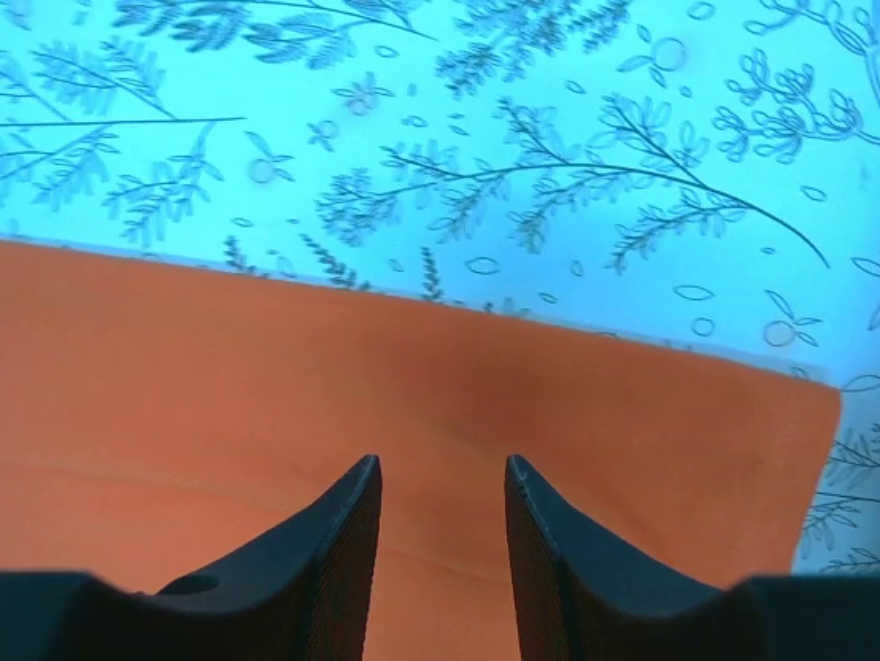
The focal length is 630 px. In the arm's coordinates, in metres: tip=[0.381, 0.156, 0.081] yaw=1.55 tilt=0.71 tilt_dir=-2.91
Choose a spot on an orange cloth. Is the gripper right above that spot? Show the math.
Orange cloth: pixel (140, 413)
Where the gripper would land: (485, 409)
Offset right in the picture ≈ -0.135 m
Offset up in the picture ≈ -0.008 m
Picture right, in the arm's axes = (cos(yaw), sin(yaw)) = (cos(1.55), sin(1.55)) = (0.021, 1.000)
Picture up, in the arm's axes = (-sin(yaw), cos(yaw)) = (-1.000, 0.021)
Move = offset right × picture right + offset up × picture up = -0.135 × (0.021, 1.000) + (-0.008) × (-1.000, 0.021) = (0.005, -0.135) m
Goal = tip + move = (0.381, 0.156) + (0.005, -0.135) = (0.386, 0.021) m
Distance to move = √(0.005² + (-0.135)²) = 0.135 m
Lined up (within 0.02 m)? 0.135 ≥ 0.02, so no
